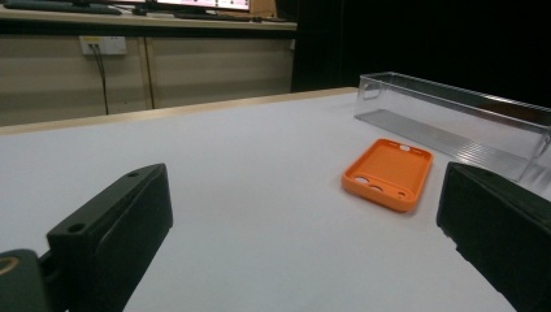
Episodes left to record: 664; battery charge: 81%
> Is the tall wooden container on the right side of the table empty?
It's clear plastic, not wooden, and looks empty.
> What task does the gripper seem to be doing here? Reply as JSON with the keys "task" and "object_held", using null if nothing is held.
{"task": "reaching toward a phone case on the table, perhaps to put it in the clear container", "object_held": null}
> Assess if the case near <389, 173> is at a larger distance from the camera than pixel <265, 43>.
nope
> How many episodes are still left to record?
There are 664 episodes left to record.
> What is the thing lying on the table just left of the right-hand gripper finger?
An orange phone case.
